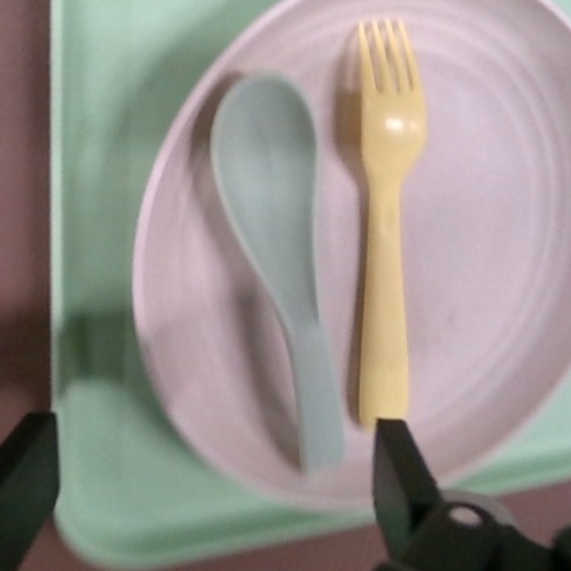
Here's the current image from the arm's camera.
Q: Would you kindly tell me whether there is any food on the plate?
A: No, there is no food on the plate.
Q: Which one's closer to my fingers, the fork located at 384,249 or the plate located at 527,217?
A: The fork.
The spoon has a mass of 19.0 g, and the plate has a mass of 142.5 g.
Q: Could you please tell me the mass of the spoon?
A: The spoon has a mass of 19.0 g.
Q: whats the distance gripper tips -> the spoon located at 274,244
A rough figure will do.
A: 7 centimeters.
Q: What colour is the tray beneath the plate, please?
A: Light green
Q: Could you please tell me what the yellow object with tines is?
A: It is a fork.
